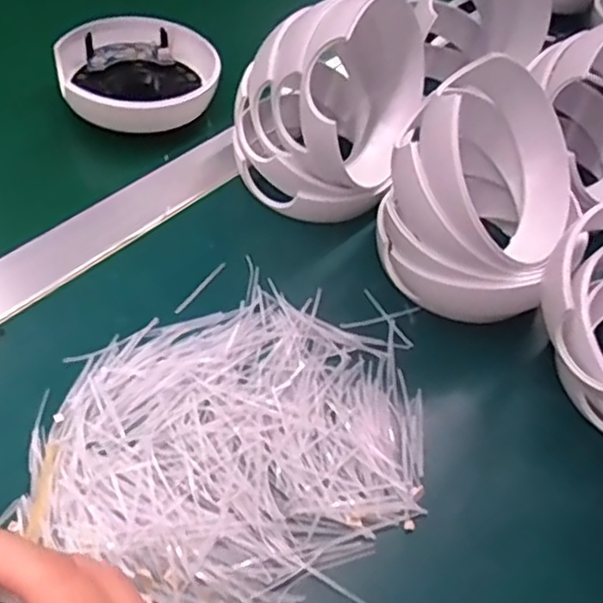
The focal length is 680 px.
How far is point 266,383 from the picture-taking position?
367 mm

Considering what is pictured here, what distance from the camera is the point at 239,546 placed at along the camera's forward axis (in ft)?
1.017

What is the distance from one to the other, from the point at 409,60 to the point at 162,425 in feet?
0.942

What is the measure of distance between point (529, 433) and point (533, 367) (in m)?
0.044

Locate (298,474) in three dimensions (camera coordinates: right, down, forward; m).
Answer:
(-0.002, 0.084, 0.336)

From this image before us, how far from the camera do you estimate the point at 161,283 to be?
1.349 feet

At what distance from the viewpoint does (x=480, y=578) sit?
327mm

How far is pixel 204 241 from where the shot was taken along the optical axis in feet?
1.446

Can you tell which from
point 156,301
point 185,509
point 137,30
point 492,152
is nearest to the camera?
point 185,509

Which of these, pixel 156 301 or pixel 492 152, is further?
pixel 492 152

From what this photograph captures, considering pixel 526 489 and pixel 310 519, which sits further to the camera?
pixel 526 489

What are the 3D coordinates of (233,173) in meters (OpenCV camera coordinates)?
(-0.048, -0.089, 0.473)

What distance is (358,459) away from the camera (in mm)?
347

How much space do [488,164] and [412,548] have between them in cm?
25.2

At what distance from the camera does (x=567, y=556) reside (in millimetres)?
346

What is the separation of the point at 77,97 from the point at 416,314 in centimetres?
28.0

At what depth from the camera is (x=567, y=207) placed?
0.428 metres

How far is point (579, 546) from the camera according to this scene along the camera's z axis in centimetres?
35.1

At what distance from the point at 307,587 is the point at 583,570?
142 mm

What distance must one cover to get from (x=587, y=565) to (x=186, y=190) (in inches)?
12.66

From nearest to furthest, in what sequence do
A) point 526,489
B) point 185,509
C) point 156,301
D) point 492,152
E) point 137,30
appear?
point 185,509
point 526,489
point 156,301
point 492,152
point 137,30

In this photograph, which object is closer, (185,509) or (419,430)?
(185,509)

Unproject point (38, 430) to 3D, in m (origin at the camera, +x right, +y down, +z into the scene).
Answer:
(-0.129, 0.063, 0.333)
